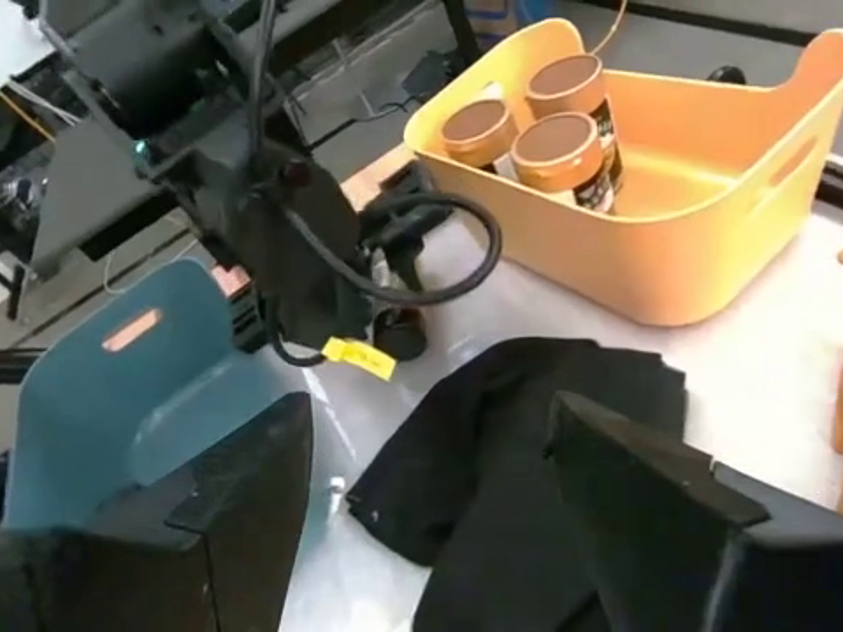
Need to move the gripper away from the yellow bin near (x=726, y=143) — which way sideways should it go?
left
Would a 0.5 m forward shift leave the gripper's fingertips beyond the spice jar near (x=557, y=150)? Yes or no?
yes
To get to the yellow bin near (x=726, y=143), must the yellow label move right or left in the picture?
right
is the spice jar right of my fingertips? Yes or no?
yes
